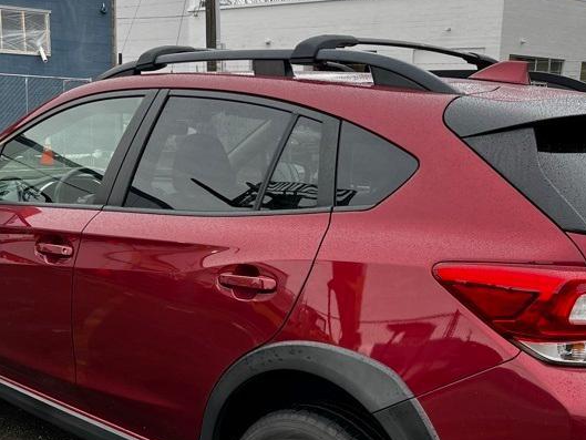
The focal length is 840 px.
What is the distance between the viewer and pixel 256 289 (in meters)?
2.43

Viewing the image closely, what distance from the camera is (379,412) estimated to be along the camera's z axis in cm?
209

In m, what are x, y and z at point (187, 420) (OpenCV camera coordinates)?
(-0.34, 0.65, 2.68)

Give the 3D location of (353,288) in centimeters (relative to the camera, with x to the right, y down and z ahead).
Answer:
(16, 18, 221)

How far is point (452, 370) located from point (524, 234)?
1.23 feet

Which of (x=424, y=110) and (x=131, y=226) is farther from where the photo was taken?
(x=131, y=226)

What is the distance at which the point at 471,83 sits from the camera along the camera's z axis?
2.74 metres

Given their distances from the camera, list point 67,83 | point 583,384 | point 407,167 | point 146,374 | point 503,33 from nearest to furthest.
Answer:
1. point 583,384
2. point 407,167
3. point 146,374
4. point 67,83
5. point 503,33

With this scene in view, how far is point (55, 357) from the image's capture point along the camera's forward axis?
3202mm

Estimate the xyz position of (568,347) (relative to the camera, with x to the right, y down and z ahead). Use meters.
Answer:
(0.64, 0.30, 1.93)

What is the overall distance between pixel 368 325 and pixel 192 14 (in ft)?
129

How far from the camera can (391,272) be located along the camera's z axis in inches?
84.7

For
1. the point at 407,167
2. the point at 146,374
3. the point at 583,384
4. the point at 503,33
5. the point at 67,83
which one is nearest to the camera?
the point at 583,384

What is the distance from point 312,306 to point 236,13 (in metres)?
37.0

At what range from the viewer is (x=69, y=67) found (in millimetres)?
22123

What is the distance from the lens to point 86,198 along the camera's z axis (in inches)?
126

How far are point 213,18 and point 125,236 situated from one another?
15.6m

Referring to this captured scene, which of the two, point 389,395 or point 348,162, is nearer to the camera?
point 389,395

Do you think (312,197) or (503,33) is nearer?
(312,197)

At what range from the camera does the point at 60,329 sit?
3.16 meters

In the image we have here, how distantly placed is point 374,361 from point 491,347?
31 cm

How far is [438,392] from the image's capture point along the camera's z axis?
2009 millimetres

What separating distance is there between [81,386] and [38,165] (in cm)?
103
